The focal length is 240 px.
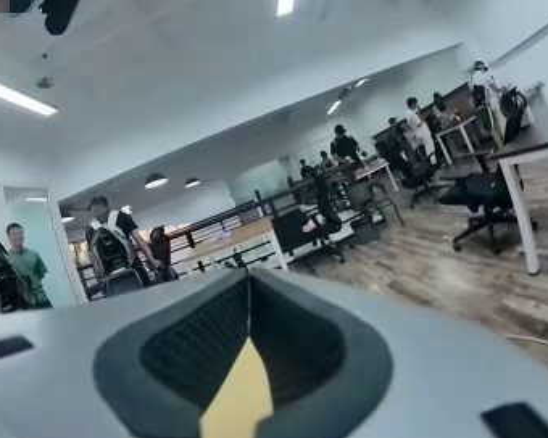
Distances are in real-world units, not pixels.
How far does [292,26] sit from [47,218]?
15.684 feet

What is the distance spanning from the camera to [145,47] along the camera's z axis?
2486 millimetres

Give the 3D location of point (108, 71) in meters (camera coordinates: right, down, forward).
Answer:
(-2.408, -2.008, 2.590)

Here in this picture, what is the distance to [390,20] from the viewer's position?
9.904 ft

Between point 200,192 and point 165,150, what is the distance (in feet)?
5.199

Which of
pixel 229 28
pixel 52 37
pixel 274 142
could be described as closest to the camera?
pixel 52 37

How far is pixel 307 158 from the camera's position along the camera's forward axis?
4429 millimetres

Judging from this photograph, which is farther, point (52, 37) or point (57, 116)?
point (57, 116)

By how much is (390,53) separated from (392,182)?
2364 mm

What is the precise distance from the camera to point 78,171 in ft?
9.936

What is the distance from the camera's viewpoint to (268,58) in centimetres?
301.2

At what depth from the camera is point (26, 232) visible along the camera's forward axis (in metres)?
2.430

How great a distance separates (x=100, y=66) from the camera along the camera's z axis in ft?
7.956

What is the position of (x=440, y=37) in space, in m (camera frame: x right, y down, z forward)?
(3.063, -2.899, 3.064)

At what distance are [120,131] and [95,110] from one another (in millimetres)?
608

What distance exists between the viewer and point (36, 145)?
2.744m

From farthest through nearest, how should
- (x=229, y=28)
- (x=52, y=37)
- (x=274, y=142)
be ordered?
(x=274, y=142)
(x=229, y=28)
(x=52, y=37)

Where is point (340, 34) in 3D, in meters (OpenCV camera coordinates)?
(1.136, -2.781, 3.027)

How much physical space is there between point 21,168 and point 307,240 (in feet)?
13.462

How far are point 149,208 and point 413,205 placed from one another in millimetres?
4692

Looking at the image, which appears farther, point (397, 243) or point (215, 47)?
point (215, 47)

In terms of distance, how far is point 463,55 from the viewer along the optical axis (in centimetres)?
326.5

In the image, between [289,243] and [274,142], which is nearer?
[289,243]
